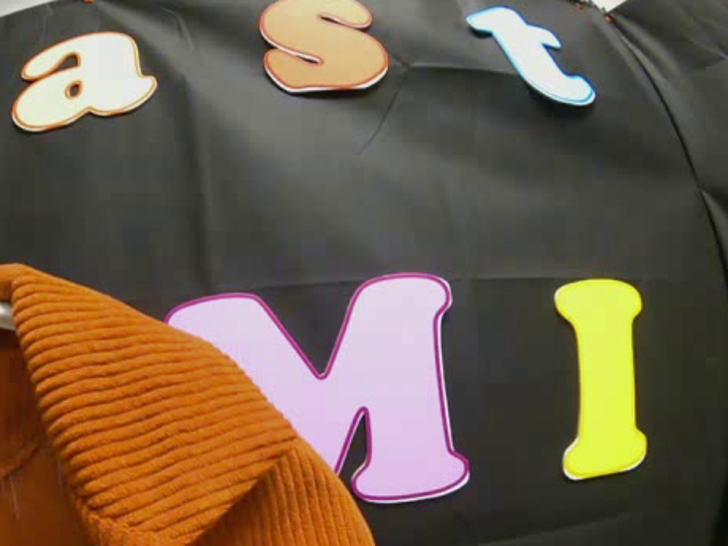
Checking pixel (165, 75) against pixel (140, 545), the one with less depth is pixel (140, 545).
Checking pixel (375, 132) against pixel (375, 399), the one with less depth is pixel (375, 399).
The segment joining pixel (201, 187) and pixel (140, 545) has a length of 60.7 cm.
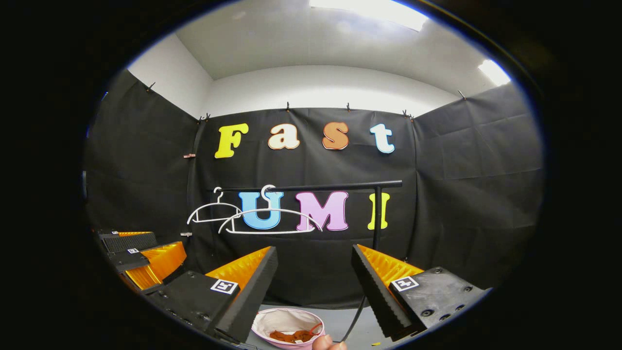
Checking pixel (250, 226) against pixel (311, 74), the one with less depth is pixel (250, 226).
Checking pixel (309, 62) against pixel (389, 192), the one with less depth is pixel (389, 192).
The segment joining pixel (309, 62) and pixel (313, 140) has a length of 174.8 cm.
